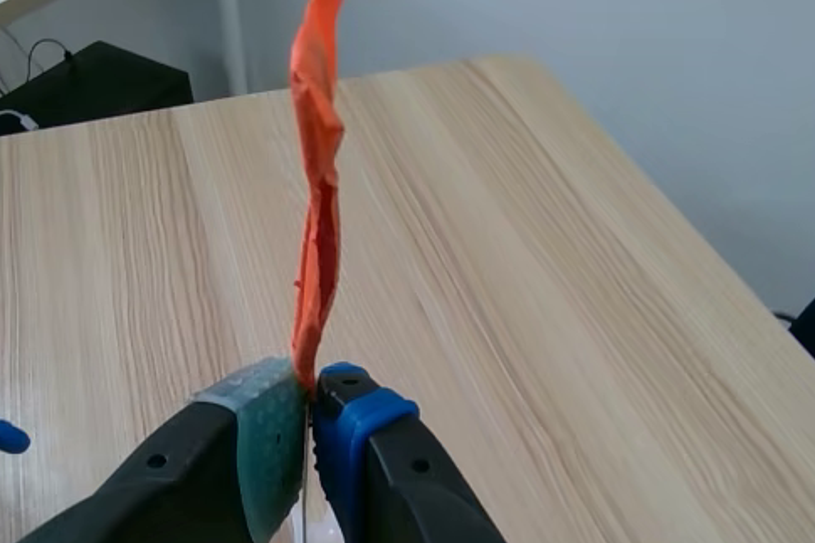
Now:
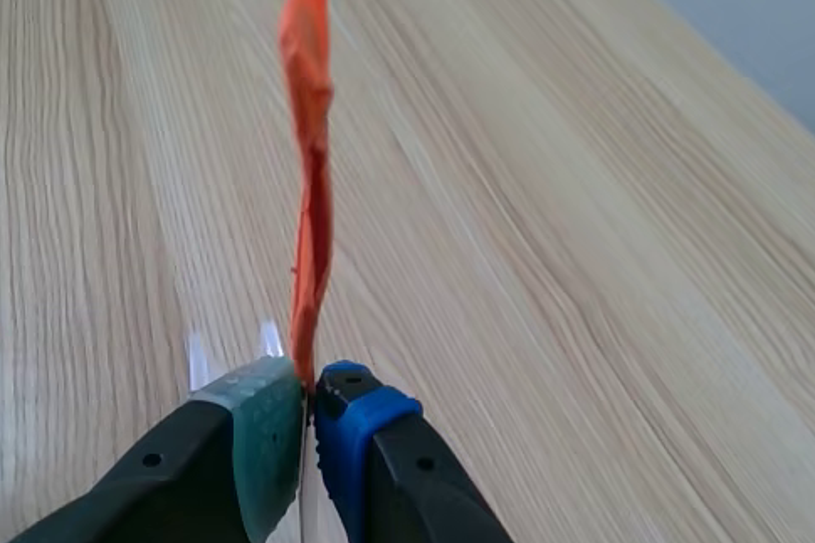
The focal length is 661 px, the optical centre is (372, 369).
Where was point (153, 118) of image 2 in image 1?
[235, 287]
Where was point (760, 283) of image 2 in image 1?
[695, 421]
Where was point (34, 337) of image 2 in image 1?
hidden
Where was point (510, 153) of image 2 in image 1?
[507, 312]
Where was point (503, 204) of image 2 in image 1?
[501, 357]
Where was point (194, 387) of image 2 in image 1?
hidden
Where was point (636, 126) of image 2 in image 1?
[606, 285]
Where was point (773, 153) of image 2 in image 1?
[714, 306]
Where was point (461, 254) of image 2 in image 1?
[469, 402]
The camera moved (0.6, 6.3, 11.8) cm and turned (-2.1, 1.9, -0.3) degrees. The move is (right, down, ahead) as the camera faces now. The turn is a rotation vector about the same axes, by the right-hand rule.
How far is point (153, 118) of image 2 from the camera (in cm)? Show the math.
Same point in image 1: (235, 287)
Lens distortion: small
With the camera's turn undone = (235, 287) rotated by (2.1, -1.9, 0.3) degrees = (212, 261)
Parallax in y = 261 − 118 = 143 px
Pixels from centre = 261 − 369 = -108 px
Depth = (focal length × move down − pixels from centre × move ahead) / parallax = (661 × 6.3 − (-108) × 11.8) / 143 = (4164.3 − (-1274.4)) / 143 = 5438.7 / 143 = 38.0 cm
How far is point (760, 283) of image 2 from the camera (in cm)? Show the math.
Same point in image 1: (695, 421)
Lens distortion: small
With the camera's turn undone = (695, 421) rotated by (2.1, -1.9, 0.3) degrees = (667, 398)
Parallax in y = 398 − 283 = 115 px
Pixels from centre = 398 − 369 = 29 px
Depth = (focal length × move down − pixels from centre × move ahead) / parallax = (661 × 6.3 − 29 × 11.8) / 115 = (4164.3 − 342.2) / 115 = 3822.1 / 115 = 33.2 cm
